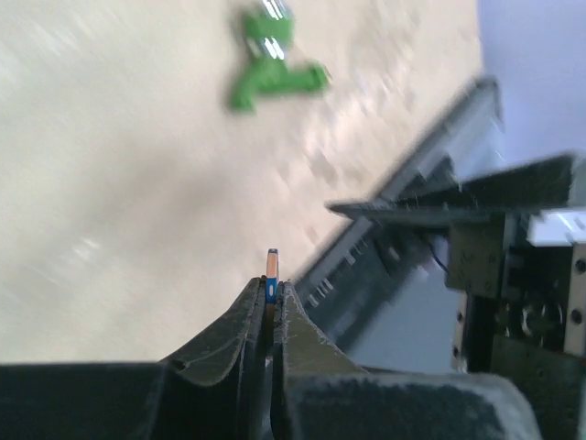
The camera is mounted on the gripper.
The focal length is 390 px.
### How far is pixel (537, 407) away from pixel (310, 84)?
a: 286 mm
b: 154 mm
a

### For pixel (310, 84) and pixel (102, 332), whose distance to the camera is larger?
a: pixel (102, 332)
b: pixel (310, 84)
b

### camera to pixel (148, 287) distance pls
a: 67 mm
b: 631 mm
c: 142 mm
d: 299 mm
d

